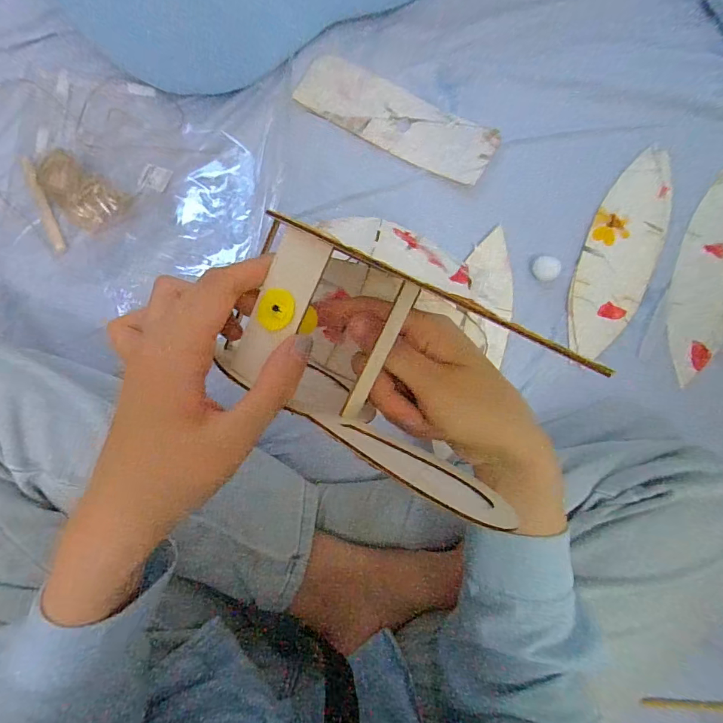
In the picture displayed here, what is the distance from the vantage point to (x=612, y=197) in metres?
0.49

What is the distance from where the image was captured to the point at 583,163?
1.630 ft

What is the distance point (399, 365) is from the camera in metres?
0.24

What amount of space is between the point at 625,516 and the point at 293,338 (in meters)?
0.33

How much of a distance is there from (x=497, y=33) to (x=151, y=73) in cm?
43.9

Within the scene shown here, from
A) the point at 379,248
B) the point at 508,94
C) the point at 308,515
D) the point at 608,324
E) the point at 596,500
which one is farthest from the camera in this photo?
the point at 508,94

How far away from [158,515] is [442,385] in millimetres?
162

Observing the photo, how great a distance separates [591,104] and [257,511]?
24.29 inches

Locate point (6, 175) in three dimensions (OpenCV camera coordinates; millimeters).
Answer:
(-429, -224, 494)

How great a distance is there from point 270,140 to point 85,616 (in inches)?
19.91

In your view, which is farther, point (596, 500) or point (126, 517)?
point (596, 500)

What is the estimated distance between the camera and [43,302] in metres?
0.48

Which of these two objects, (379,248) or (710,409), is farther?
(710,409)

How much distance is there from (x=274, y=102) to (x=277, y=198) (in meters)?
0.13

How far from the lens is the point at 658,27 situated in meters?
0.52

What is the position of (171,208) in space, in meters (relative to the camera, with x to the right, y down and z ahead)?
(-0.230, -0.184, 0.494)

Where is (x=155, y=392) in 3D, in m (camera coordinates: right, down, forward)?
(-0.100, 0.015, 0.199)

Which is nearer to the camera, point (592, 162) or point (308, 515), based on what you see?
point (308, 515)

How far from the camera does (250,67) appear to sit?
1.693 feet

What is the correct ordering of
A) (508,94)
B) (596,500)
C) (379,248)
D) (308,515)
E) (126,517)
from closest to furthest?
(126,517)
(379,248)
(596,500)
(308,515)
(508,94)

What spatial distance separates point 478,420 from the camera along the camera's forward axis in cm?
23.4

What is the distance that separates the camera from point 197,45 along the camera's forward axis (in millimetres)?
507

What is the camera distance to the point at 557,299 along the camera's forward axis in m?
0.48
